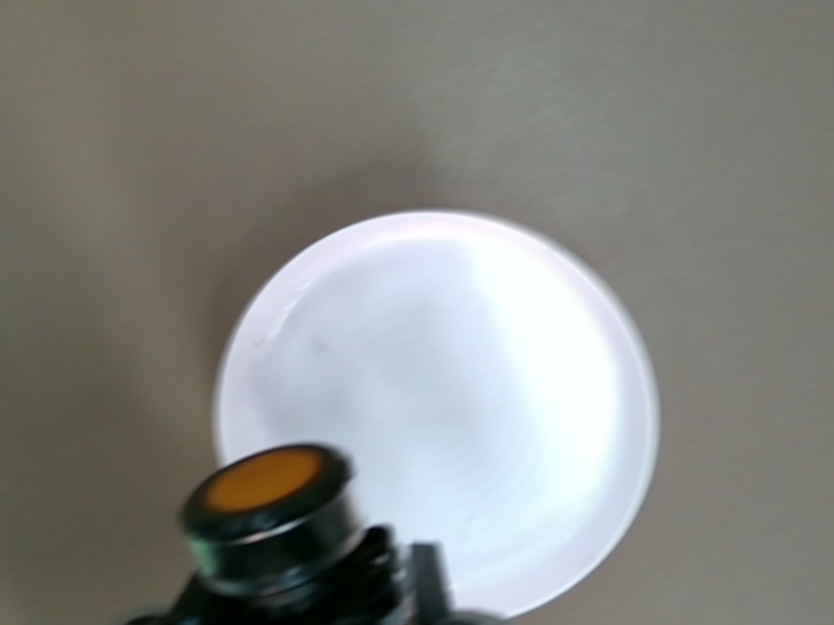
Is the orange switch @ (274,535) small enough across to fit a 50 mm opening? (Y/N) Y
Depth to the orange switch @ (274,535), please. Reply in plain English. The orange switch @ (274,535) appears at a camera distance of 119 mm.
